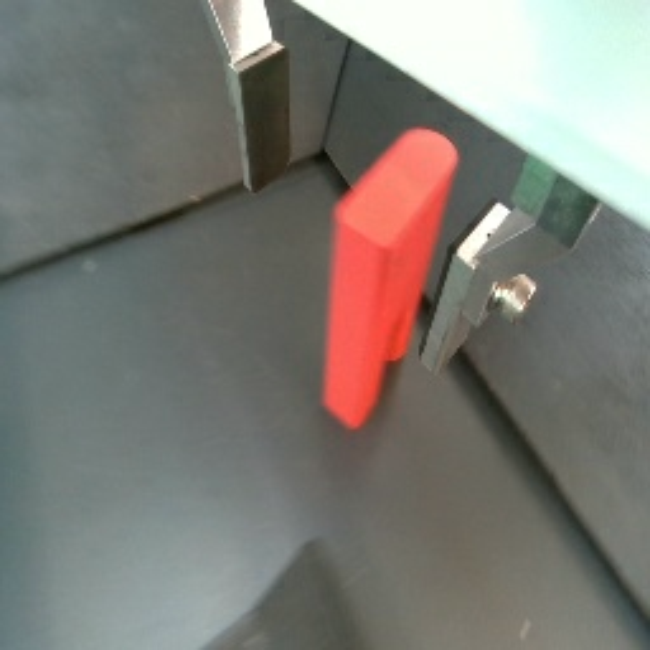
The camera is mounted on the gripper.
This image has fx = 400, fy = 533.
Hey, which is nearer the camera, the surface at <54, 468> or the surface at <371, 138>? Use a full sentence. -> In the comparison between the surface at <54, 468> and the surface at <371, 138>, the closer to the camera is the surface at <54, 468>.
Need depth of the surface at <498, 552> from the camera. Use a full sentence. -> The surface at <498, 552> appears at a camera distance of 187 millimetres.
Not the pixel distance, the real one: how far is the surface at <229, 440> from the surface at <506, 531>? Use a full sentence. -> Going straight from the surface at <229, 440> to the surface at <506, 531> covers 142 millimetres.
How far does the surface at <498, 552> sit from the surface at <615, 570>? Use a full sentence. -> The Euclidean distance from the surface at <615, 570> to the surface at <498, 552> measures 54 millimetres.
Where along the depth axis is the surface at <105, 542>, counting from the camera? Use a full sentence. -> The range from the camera to the surface at <105, 542> is 183 millimetres.
